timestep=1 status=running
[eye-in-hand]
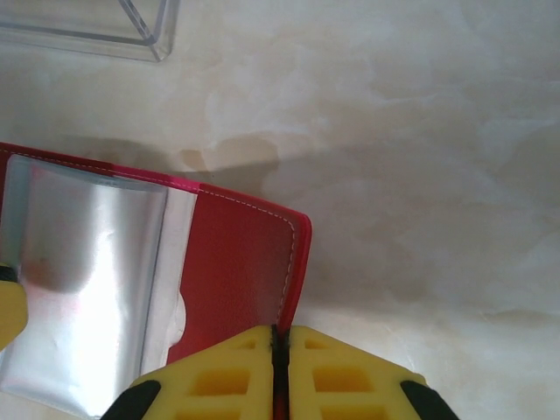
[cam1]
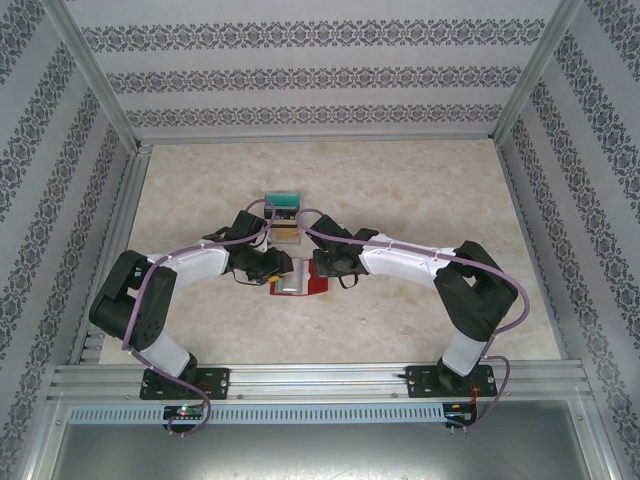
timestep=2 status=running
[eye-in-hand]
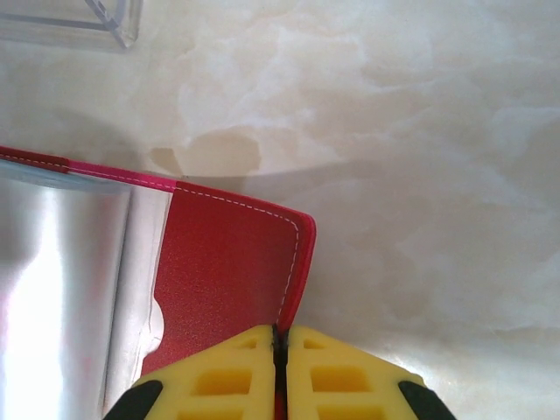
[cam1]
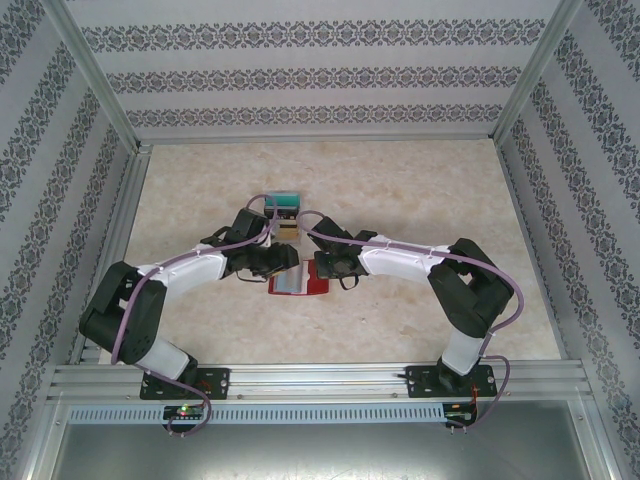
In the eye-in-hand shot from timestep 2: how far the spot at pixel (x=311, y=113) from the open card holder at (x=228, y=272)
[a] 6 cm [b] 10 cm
a

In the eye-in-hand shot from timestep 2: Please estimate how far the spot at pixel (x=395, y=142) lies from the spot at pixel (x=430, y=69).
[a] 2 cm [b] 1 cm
a

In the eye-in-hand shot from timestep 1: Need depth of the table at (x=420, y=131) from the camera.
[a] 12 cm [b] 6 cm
a

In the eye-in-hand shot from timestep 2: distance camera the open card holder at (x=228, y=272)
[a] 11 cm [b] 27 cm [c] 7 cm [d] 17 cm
a

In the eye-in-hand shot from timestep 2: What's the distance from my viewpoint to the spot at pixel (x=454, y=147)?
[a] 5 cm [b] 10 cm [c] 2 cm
b

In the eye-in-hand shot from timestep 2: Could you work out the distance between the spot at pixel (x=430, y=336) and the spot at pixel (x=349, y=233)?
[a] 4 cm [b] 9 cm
a

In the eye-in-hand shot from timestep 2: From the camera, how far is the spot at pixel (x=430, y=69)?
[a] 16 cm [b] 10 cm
b

